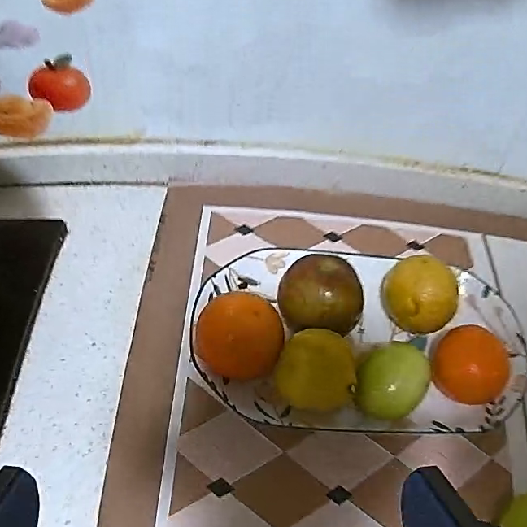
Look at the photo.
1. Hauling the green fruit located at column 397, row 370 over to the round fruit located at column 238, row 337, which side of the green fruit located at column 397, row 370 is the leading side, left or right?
Left
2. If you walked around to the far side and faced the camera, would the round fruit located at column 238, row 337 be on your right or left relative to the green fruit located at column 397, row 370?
Right
